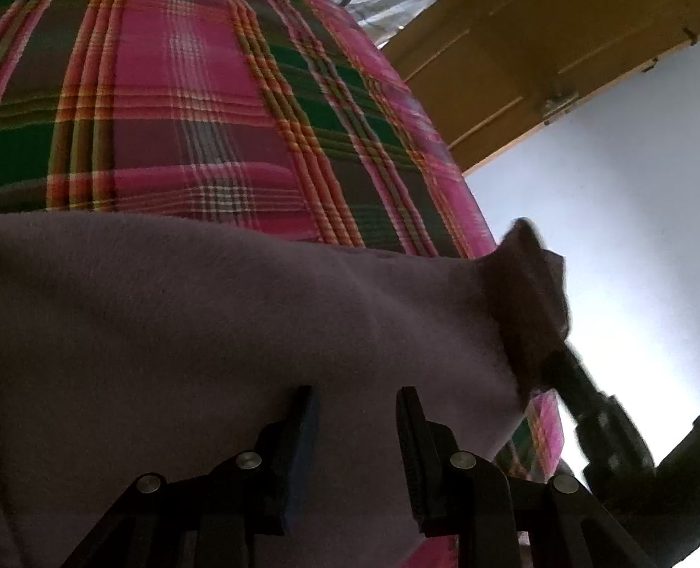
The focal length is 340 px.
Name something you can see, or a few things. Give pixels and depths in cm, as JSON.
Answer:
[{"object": "purple fleece garment", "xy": [171, 326], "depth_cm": 8.8}, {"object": "plaid bed", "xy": [171, 111], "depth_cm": 14.4}]

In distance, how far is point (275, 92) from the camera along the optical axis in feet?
0.68

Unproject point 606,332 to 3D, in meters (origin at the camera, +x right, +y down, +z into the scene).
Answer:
(1.060, 0.184, 1.096)

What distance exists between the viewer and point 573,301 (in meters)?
1.20

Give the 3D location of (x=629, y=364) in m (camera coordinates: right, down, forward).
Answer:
(1.157, 0.311, 1.016)

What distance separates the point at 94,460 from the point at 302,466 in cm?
6.2

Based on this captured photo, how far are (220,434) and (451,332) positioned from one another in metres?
0.13

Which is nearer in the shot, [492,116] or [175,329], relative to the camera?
[175,329]

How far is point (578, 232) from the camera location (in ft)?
3.79

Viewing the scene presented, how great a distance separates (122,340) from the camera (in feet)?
0.26

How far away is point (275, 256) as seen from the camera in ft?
0.38

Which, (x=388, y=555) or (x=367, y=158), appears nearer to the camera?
(x=388, y=555)

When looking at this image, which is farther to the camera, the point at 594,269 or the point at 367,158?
the point at 594,269

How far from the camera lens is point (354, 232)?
0.650ft

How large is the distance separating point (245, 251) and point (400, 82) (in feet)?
1.36

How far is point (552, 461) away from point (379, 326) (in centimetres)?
26.9

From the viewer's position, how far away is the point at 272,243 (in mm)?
118

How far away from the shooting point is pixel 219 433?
94 mm
